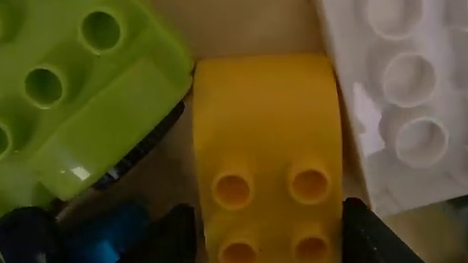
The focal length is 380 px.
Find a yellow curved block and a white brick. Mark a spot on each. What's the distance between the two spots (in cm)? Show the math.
Yellow curved block: pixel (268, 105), depth ≈ 8.1 cm
White brick: pixel (399, 35), depth ≈ 8.1 cm
Gap in the image plane ≈ 3.2 cm
Depth gap = 8.1 - 8.1 = 0.0 cm
Distance = √(gap in the image plane² + depth gap²) = √(3.2² + 0.0²) = 3.2 cm
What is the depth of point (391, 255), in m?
0.07
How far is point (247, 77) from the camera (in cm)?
8.4
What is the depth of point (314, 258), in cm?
8.4
